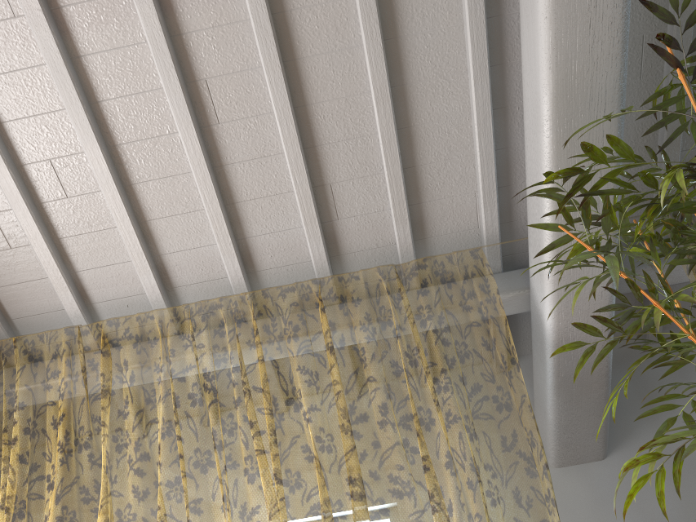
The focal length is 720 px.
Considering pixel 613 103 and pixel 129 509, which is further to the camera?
pixel 129 509

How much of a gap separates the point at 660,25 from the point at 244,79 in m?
1.78

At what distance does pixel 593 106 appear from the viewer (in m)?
2.68

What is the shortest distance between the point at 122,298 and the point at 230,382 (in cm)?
837

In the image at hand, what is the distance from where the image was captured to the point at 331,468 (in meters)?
10.8

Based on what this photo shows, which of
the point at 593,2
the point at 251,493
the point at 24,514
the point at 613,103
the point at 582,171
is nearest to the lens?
the point at 582,171

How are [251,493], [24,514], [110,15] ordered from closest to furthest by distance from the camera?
1. [110,15]
2. [24,514]
3. [251,493]

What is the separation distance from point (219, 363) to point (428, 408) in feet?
11.6

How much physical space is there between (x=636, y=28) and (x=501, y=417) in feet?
25.1

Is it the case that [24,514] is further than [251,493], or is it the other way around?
[251,493]

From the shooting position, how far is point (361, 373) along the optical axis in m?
11.1

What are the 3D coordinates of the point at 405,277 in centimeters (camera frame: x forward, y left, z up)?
(1096, -86, -25)

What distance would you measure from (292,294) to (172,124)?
848 centimetres

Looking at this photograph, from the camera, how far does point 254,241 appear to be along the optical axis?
11.7ft

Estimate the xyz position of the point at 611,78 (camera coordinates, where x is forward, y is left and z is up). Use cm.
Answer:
(262, -94, 65)

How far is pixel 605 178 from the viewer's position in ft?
6.97

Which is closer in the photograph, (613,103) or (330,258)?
(613,103)

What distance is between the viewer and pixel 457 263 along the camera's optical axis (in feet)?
34.4

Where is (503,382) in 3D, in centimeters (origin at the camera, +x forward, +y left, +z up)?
(1013, -216, -170)

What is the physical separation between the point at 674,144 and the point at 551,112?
1.04 meters

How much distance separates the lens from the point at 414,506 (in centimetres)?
1011

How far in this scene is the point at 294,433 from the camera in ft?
37.0

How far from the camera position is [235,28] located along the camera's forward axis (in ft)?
9.75
